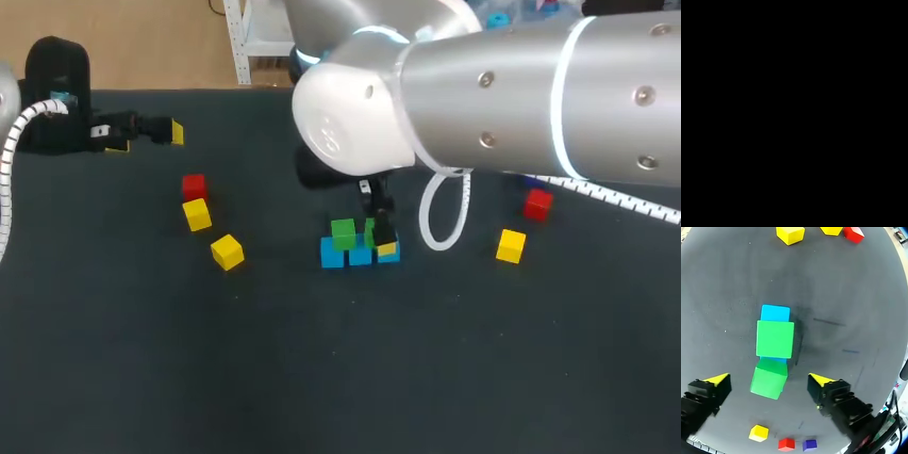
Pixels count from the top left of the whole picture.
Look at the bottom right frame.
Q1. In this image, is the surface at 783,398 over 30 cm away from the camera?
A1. No.

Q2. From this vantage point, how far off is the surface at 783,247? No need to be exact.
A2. 12 cm from the camera.

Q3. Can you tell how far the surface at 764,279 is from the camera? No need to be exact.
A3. Roughly 13 cm.

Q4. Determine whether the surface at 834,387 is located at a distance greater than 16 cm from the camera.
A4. No.

